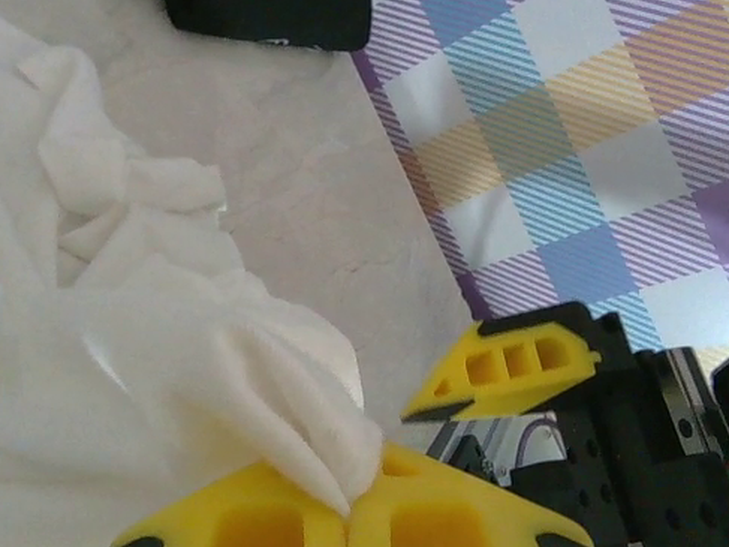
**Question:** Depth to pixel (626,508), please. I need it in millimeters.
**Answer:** 212

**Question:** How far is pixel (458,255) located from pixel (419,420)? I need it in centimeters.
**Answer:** 57

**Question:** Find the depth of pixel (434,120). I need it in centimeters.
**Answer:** 72

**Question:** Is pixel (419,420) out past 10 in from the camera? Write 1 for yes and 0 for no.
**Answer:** 0

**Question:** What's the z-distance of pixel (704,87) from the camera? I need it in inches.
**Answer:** 23

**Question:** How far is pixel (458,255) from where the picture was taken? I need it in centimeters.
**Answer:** 77

